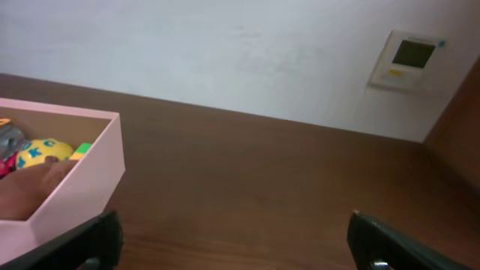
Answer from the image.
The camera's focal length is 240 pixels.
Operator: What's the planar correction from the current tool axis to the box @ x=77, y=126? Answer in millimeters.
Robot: You'd move 229 millimetres left and 61 millimetres down.
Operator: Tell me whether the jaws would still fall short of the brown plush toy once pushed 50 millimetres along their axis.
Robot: yes
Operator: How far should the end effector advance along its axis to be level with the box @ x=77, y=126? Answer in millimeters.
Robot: Around 243 millimetres to go.
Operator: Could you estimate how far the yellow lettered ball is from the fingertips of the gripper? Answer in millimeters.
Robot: I'd put it at 325 millimetres.
